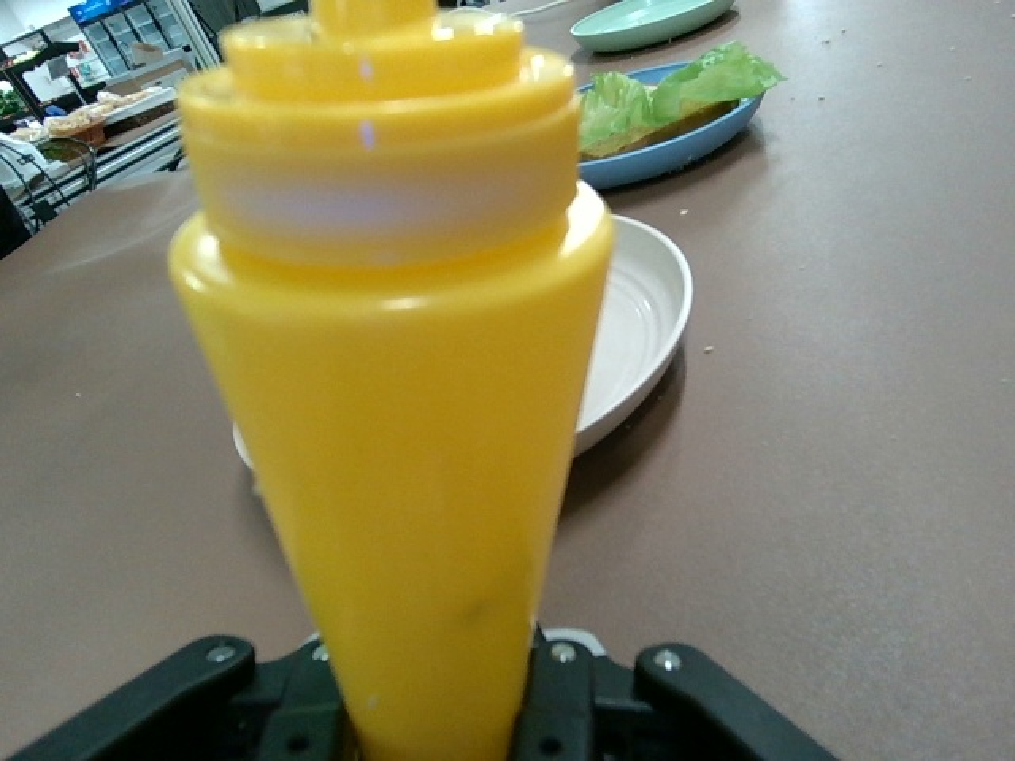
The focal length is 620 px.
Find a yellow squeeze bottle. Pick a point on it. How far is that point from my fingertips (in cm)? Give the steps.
Where the fingertips would meet: pixel (471, 606), depth ≈ 16.4 cm
Yellow squeeze bottle: pixel (389, 265), depth ≈ 5.4 cm
Ahead = object depth - fingertip depth = 5.4 - 16.4 = -11.0 cm
Right of the fingertips ≈ 0.0 cm
Down from the fingertips ≈ -7.0 cm
Distance = sqrt(ahead^2 + right^2 + down^2) = sqrt((-11.0)^2 + 0.0^2 + (-7.0)^2) = 13.0 cm
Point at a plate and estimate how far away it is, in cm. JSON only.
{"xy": [646, 24], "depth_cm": 64.5}
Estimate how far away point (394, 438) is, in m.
0.058
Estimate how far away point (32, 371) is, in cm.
44.1
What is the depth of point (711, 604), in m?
0.159
